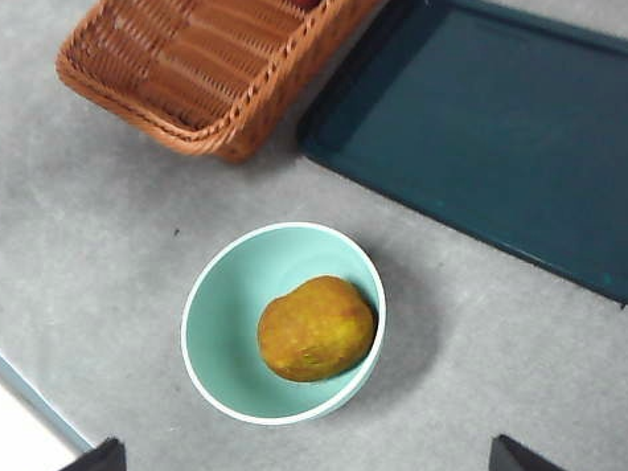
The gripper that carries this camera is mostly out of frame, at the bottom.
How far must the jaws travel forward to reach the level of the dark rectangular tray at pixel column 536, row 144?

28.6 centimetres.

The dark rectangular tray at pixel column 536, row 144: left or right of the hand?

Right.

